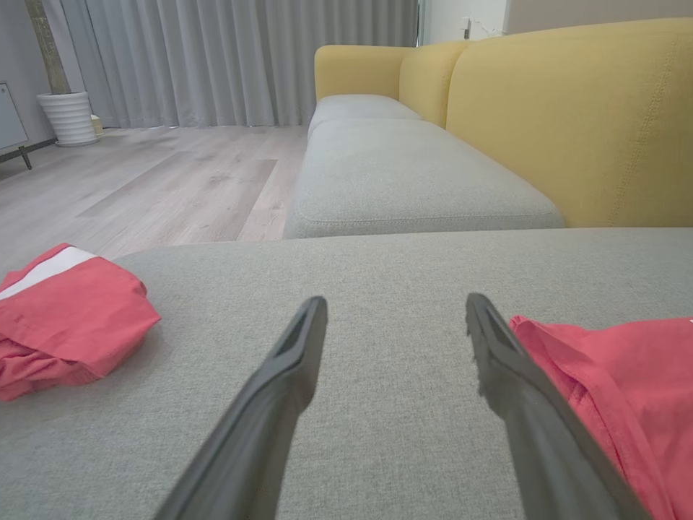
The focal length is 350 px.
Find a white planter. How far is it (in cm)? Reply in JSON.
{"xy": [69, 115], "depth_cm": 252.5}
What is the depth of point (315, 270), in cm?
39.3
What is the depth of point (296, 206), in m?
0.695
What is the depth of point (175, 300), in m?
0.345
